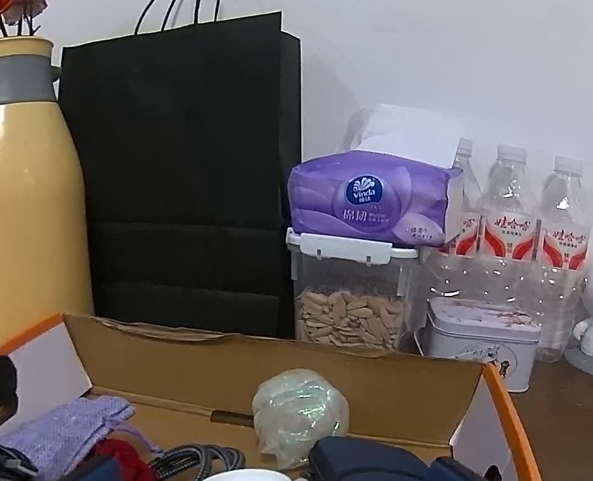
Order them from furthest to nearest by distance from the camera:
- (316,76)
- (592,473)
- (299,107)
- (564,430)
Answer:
(316,76), (299,107), (564,430), (592,473)

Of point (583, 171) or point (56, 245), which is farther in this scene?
point (583, 171)

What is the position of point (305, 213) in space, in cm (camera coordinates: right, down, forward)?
(0.8, -2.3, 41.3)

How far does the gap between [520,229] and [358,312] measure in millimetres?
202

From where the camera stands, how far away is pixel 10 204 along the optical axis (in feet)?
1.086

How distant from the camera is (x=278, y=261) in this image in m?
0.437

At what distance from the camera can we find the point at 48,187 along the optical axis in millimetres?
354

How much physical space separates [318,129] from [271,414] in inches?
13.68

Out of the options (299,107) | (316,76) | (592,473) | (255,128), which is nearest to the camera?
(592,473)

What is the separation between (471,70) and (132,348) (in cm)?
44.7

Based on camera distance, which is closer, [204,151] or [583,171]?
[204,151]

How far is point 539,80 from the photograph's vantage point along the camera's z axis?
1.538ft

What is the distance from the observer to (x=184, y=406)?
339 mm

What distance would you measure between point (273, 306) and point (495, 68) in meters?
0.362

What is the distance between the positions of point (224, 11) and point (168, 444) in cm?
47.8

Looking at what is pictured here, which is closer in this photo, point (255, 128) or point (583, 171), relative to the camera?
point (255, 128)

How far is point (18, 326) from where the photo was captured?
0.344m

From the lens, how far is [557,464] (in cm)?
28.4

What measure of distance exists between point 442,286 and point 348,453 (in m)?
0.292

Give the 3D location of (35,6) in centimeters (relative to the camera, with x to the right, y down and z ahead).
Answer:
(-25.4, -25.7, 38.6)

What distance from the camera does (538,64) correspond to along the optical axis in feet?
1.527

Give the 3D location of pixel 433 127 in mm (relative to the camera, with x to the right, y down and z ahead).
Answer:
(131, -113, 437)

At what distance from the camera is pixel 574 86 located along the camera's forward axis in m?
0.461
